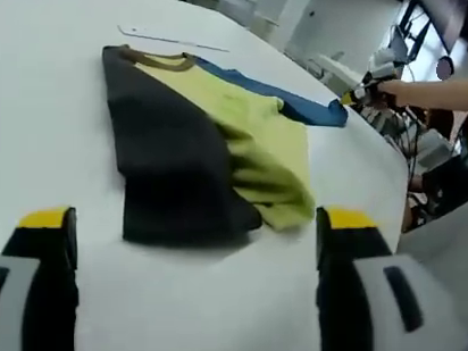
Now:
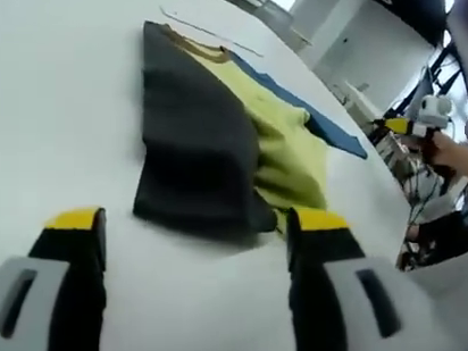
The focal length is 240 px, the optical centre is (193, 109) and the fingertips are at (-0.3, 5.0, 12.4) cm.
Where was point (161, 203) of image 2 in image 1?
[147, 225]
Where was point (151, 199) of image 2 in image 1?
[138, 223]
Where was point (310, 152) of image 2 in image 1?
[284, 142]
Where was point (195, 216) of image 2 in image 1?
[181, 229]
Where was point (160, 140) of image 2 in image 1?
[135, 166]
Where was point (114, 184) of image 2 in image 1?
[100, 216]
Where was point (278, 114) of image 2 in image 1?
[250, 108]
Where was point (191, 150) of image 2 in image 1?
[163, 170]
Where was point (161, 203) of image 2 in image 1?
[148, 225]
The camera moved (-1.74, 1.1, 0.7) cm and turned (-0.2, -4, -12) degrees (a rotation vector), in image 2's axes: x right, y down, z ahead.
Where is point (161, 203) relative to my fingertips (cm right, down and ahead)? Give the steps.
Match in image 1: (147, 225)
Lens distortion: too large to triangulate
Estimated depth ≈ 14.1 cm
Right of the camera ≈ -2.0 cm
Down from the camera ≈ 5.9 cm
From the fingertips = (right, down, depth) − fingertips = (-2.0, 5.9, 14.1) − (-0.3, 5.0, 12.4) = (-1.7, 0.9, 1.7) cm
Between the fingers? no
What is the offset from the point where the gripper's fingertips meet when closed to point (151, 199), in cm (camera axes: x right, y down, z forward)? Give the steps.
Match in image 1: (138, 223)
Lens distortion: too large to triangulate
Estimated depth ≈ 14.2 cm
Right of the camera ≈ -2.6 cm
Down from the camera ≈ 5.7 cm
From the fingertips = (right, down, depth) − fingertips = (-2.6, 5.7, 14.2) − (-0.3, 5.0, 12.4) = (-2.3, 0.7, 1.8) cm
Between the fingers? no
